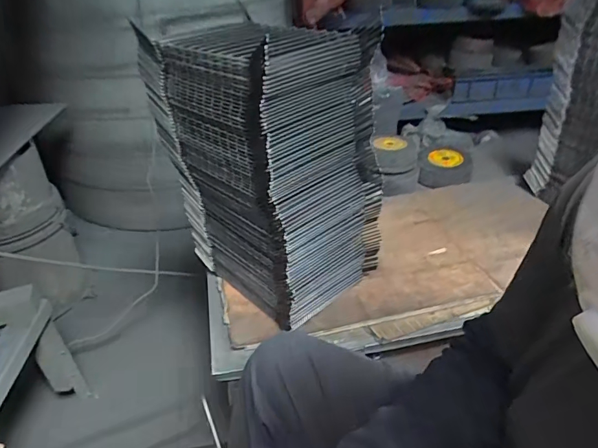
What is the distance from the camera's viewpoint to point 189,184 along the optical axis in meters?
0.76

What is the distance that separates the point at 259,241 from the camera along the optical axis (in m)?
0.68

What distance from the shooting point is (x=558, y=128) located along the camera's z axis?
0.98m

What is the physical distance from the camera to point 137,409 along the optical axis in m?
1.20

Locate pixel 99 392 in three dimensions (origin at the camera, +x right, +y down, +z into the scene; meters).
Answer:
(-0.537, 0.453, 1.166)

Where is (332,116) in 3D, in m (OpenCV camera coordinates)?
(0.050, -0.160, 0.648)

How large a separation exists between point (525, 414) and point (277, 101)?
0.42 metres

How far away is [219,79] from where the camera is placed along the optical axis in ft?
1.88

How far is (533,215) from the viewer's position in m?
1.00

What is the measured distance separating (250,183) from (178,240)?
1322mm

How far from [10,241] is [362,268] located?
3.502ft

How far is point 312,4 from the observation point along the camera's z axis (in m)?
2.15

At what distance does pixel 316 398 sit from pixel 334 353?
6.8 cm

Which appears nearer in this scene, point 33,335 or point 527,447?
point 527,447

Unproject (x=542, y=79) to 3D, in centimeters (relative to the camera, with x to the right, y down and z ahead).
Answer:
(133.1, -79.2, 237.3)

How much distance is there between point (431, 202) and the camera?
3.450 ft

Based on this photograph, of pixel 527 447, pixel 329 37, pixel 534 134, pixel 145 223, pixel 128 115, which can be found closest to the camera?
pixel 527 447

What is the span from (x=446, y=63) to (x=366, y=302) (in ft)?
7.18

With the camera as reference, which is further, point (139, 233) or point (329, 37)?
point (139, 233)

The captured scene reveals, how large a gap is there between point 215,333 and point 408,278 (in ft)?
1.23

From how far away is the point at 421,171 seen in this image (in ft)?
3.74

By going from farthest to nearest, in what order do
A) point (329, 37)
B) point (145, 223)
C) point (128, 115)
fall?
point (145, 223)
point (128, 115)
point (329, 37)

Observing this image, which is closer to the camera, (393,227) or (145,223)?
(393,227)
